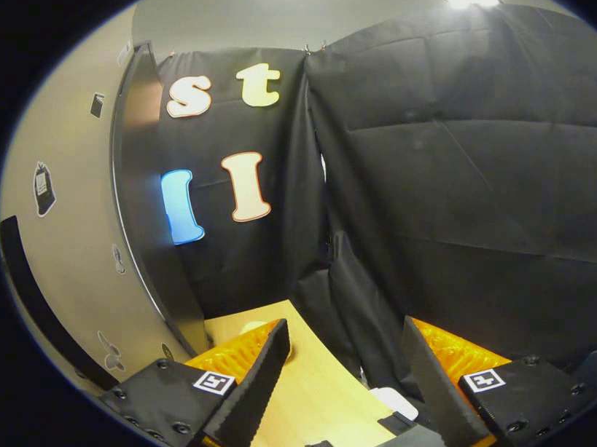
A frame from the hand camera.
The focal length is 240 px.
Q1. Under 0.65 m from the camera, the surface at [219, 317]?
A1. no

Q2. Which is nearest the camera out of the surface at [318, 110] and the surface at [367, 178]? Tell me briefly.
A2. the surface at [367, 178]

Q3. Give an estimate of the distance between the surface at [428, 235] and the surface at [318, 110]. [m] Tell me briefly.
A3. 0.739 m or so.

